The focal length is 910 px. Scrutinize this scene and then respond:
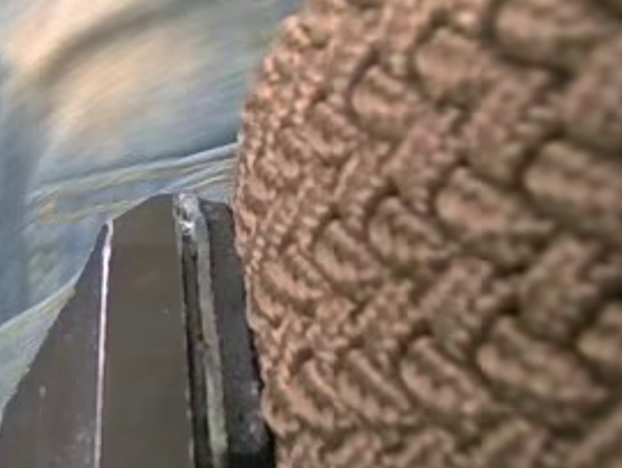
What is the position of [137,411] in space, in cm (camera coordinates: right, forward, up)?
(-1.2, 6.0, -1.2)

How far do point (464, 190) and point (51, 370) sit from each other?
0.032 meters

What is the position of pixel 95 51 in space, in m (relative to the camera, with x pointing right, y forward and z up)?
(-0.052, 0.213, 0.044)

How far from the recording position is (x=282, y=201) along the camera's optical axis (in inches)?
2.51

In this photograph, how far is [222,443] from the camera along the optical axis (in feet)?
0.196

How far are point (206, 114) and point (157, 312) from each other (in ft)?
0.380

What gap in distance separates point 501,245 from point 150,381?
25 mm

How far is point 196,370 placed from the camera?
0.064 m

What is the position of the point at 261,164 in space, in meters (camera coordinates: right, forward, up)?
(-0.004, 0.066, 0.005)

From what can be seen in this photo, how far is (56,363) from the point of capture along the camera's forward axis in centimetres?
6.5

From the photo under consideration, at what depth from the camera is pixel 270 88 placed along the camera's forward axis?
2.61 inches

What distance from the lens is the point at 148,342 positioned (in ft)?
0.212

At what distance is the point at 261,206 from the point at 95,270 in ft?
0.050

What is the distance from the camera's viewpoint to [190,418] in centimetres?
6.0

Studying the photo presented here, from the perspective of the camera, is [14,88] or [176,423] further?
[14,88]

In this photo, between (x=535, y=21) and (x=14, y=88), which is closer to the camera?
(x=535, y=21)

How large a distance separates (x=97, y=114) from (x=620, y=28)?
171 millimetres

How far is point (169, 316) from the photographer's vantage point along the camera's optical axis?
6.7cm

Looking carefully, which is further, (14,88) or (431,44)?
(14,88)

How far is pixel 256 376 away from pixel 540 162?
24mm

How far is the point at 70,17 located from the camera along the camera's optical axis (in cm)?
22.4
